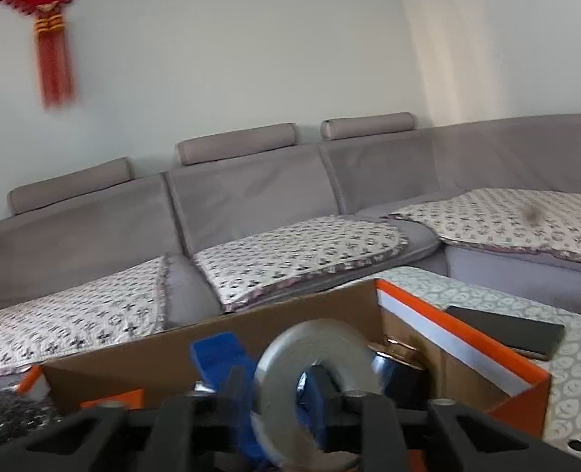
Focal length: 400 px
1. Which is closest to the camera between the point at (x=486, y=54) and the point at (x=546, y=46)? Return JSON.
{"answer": "point at (x=546, y=46)"}
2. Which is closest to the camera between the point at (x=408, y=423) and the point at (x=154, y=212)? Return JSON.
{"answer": "point at (x=408, y=423)"}
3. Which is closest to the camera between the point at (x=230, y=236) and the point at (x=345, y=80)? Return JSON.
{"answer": "point at (x=230, y=236)"}
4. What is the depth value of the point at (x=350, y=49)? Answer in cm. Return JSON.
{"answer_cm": 198}
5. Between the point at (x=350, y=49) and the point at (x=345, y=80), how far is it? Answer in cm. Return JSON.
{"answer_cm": 20}
